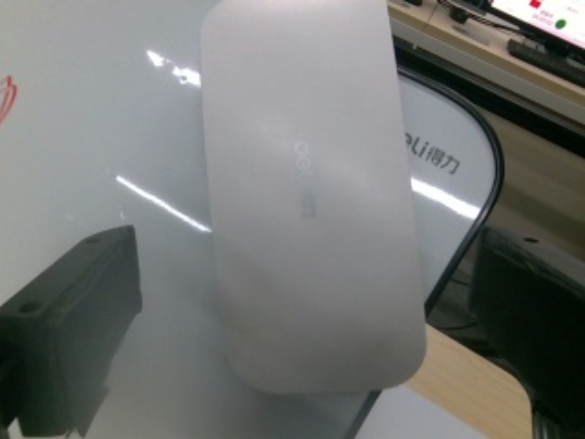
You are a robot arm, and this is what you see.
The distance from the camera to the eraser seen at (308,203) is 12.7 cm.
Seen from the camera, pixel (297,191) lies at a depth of 12.7 cm.
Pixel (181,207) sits 15.3 cm from the camera.
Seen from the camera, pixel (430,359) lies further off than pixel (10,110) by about 24.6 cm.
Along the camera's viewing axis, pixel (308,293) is 12.9 cm out.
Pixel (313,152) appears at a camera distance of 12.7 cm.
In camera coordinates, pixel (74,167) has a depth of 15.9 cm.
